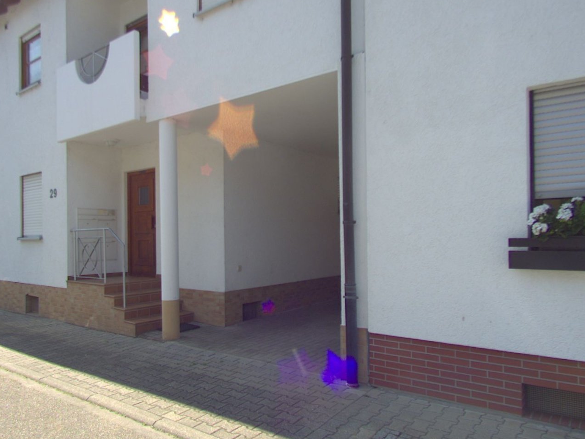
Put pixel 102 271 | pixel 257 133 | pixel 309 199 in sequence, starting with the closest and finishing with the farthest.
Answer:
pixel 257 133, pixel 102 271, pixel 309 199

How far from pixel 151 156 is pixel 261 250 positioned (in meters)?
2.70

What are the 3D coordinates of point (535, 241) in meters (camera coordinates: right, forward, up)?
(1.82, 3.76, -0.17)

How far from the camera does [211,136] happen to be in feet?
24.5

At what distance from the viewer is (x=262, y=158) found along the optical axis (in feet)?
26.8

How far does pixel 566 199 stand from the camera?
161 inches

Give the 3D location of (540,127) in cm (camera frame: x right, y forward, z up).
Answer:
(192, 390, 70)

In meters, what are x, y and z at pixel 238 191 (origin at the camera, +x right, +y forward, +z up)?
(-0.91, 7.58, 0.46)

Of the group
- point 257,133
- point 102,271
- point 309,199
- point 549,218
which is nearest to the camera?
point 549,218

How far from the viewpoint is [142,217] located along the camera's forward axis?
8.57 metres

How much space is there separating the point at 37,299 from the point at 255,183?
4.98 m

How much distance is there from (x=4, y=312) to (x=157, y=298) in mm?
4132

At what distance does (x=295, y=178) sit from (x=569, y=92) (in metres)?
5.58

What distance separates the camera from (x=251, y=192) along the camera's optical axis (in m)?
7.84

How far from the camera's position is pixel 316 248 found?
957cm

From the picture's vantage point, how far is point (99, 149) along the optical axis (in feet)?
27.6

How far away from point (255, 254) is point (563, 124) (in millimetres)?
4999

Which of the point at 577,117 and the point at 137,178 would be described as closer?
the point at 577,117

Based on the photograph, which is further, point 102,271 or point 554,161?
point 102,271

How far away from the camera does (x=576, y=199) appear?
161 inches

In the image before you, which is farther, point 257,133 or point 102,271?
point 102,271

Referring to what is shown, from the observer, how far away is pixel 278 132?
767 centimetres

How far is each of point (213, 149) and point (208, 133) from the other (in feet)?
0.92
